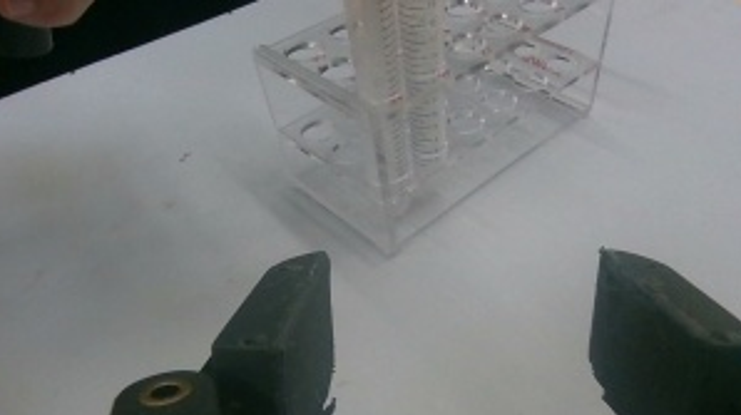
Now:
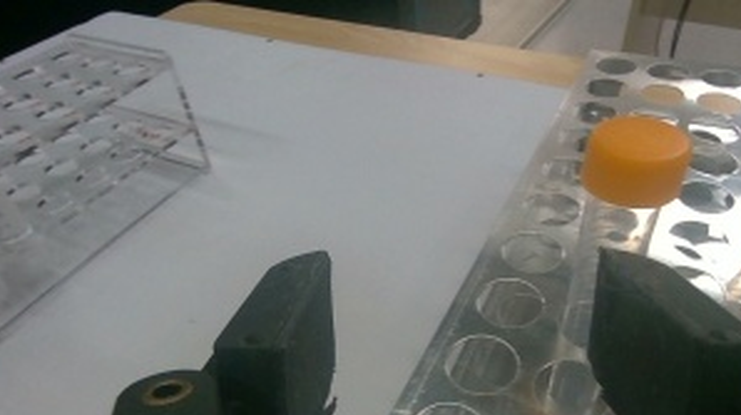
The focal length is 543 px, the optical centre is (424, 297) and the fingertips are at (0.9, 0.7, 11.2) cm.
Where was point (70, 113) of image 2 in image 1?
[519, 28]
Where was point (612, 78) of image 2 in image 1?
out of view
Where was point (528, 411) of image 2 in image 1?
out of view
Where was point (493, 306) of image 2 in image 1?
out of view
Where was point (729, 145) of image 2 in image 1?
out of view
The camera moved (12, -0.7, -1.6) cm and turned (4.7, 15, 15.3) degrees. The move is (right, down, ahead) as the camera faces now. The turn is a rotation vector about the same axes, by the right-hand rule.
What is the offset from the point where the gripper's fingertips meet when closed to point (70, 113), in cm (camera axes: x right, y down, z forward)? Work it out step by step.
Same point in image 1: (519, 28)
Lens distortion: small
Without the rotation = (519, 28) rotated by (-4.7, -15, -15.3) degrees = (310, 84)
Shift in x = 310 - 70 = 240 px
Pixels from centre = 310 - 424 = -114 px
Depth = (focal length * move right - pixels from centre * move ahead) / shift = (543 * 12 - (-114) * (-1.6)) / 240 = (6516 - 182.4) / 240 = 6333.6 / 240 = 26.4 cm
Right of the camera: about -17.4 cm
Down from the camera: about -9.1 cm
Offset = (right, down, depth) - fingertips = (-17.4, -9.1, 26.4) - (0.9, 0.7, 11.2) = (-18.3, -9.8, 15.2) cm
If I closed now, would that point be between the fingertips? no
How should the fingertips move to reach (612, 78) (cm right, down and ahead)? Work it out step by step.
Same point in image 1: out of view, so can't triangulate
Depth: about 24.7 cm
Right of the camera = (x - centre x) * depth / focal length = (612 - 424) * 24.7 / 543 = 8.6 cm
Down from the camera = (y - centre y) * depth / focal length = (78 - 297) * 24.7 / 543 = -10.0 cm
Offset = (right, down, depth) - fingertips = (8.6, -10.0, 24.7) - (0.9, 0.7, 11.2) = (7.7, -10.7, 13.5) cm
If I closed now, would that point be between the fingertips? no
